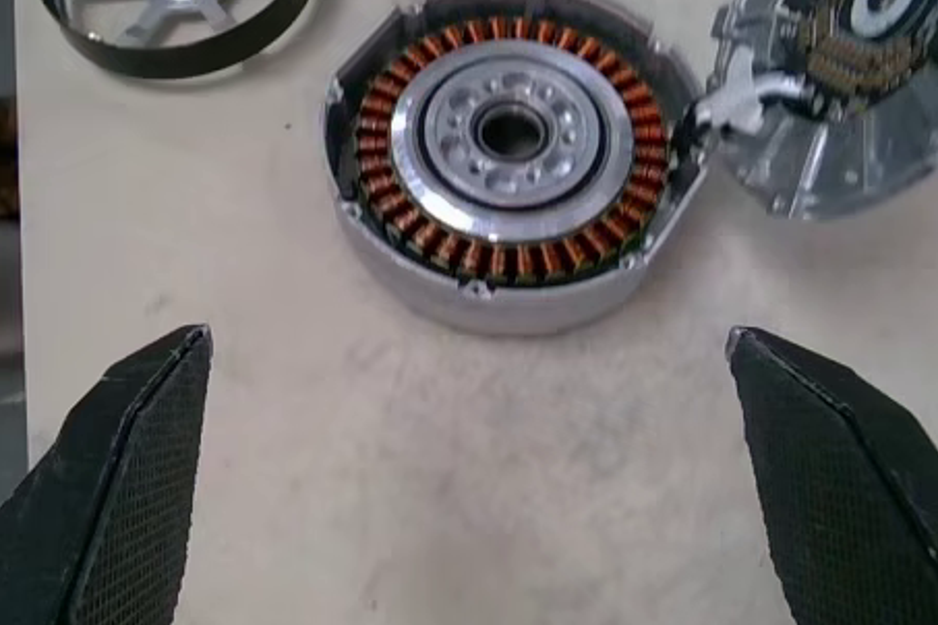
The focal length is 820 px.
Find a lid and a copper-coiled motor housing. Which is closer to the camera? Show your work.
Lid: at (885, 27), depth ≈ 15.0 cm
Copper-coiled motor housing: at (512, 189), depth ≈ 19.2 cm
Compare the depths: 15.0 < 19.2
Answer: lid
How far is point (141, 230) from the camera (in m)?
0.216
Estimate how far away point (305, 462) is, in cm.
18.5
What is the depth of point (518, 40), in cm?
21.1
